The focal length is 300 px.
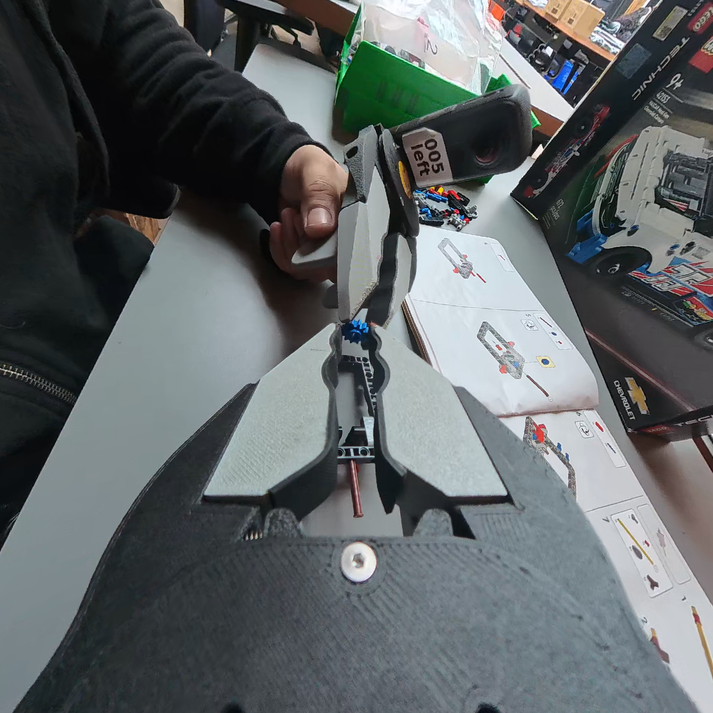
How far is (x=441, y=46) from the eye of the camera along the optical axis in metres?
0.448

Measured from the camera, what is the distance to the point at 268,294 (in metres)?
0.257

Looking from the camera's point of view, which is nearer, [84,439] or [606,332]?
[84,439]

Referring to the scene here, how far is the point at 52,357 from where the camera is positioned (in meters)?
0.179

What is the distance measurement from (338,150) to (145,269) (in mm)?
326

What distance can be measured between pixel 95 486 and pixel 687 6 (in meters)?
0.707

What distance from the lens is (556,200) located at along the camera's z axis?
0.486 metres

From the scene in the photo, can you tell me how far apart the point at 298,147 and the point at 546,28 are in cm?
387.1

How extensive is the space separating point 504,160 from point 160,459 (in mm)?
282

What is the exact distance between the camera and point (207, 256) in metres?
0.257

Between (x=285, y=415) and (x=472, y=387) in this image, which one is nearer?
(x=285, y=415)

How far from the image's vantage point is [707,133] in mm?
310

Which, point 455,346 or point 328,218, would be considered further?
point 455,346

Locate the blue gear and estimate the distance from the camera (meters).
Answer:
(354, 332), 0.144 meters

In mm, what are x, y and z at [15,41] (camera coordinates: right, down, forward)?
(-174, -160, 152)

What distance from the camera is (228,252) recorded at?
10.48 inches

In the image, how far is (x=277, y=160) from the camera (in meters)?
0.230

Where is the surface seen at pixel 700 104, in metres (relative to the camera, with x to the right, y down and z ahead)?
(0.370, -0.271, 0.321)
